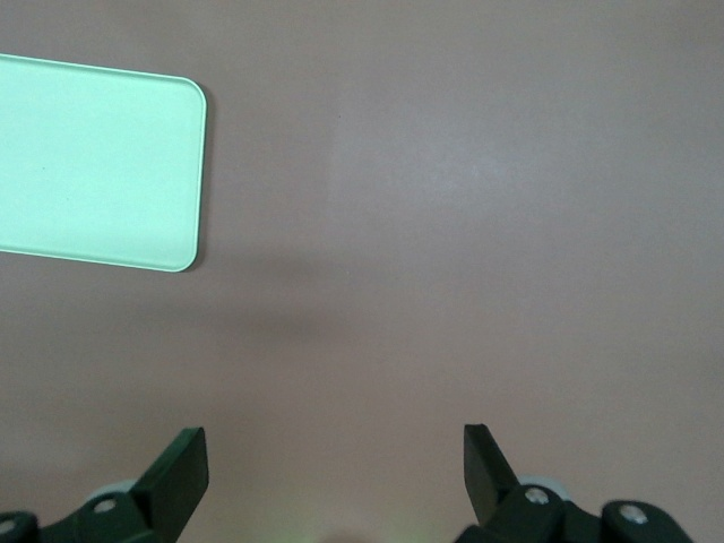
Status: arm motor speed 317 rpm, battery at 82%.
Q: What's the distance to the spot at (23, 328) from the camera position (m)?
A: Roughly 0.645 m
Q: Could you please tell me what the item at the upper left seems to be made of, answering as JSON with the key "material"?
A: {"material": "plastic"}
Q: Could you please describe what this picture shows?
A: A light-green rectangular tray with rounded corners lies partly in view at the upper left of a plain greyish-brown surface, with two dark gripper fingers at the bottom edge.
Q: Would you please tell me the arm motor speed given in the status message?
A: The arm motor speed is 317 rpm.
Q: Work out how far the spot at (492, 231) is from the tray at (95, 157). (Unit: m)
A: Roughly 0.564 m
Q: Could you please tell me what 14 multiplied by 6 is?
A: 14 multiplied by 6 is 84.
